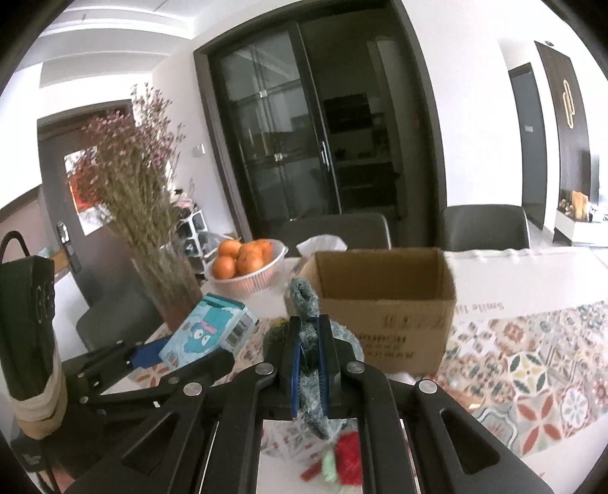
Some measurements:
camera to the point at (131, 258) longer than camera to the point at (367, 126)? Reply YES or NO. Answer: NO
I'm trying to tell which is farther from the camera, the point at (331, 361) or the point at (246, 267). Answer: the point at (246, 267)
How far away from the viewer does the point at (370, 238) sit in cm? Answer: 69.6 centimetres
